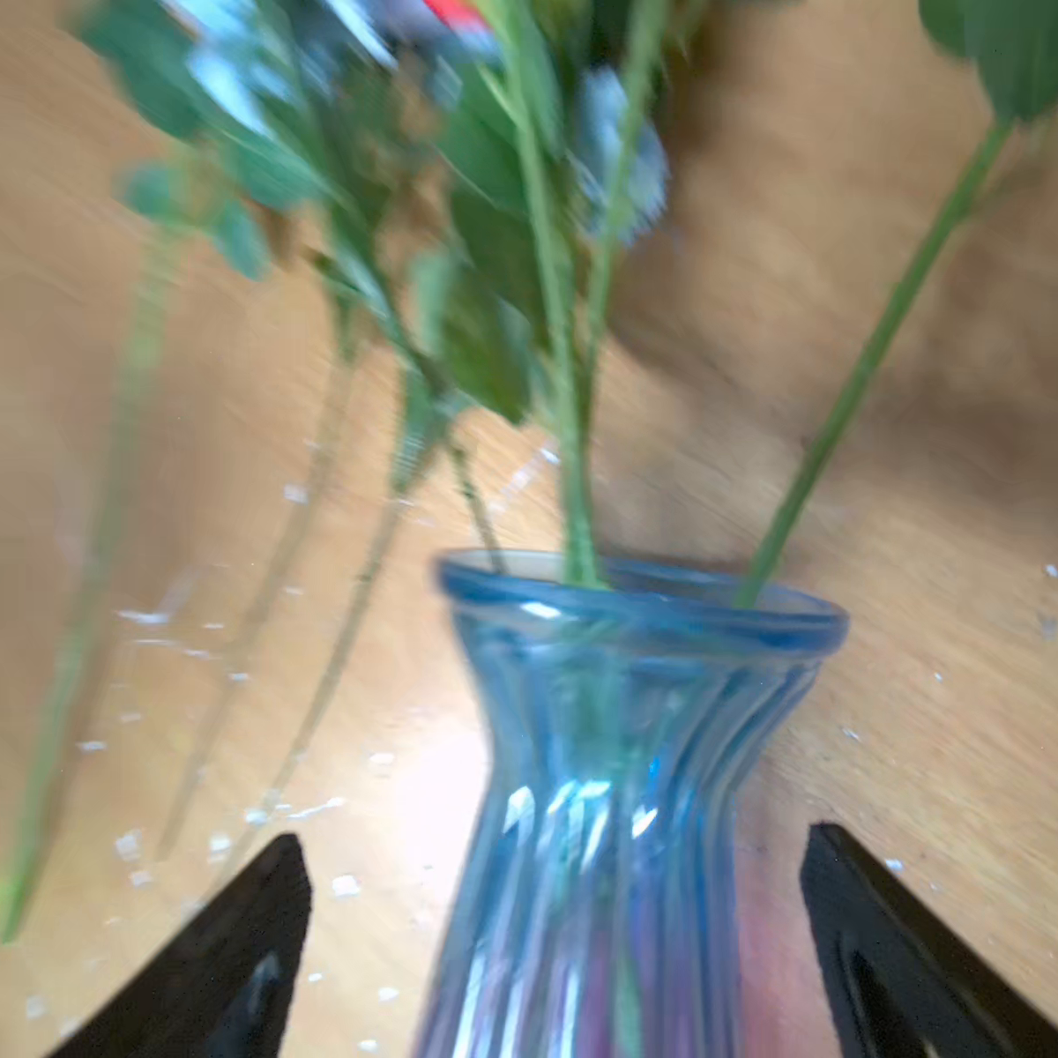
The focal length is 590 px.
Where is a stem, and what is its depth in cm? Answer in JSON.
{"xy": [318, 479], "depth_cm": 24.0}
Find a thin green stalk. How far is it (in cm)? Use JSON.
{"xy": [142, 354], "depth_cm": 27.2}
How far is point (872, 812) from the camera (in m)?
0.175
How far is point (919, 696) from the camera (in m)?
0.171
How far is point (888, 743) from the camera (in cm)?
17.4
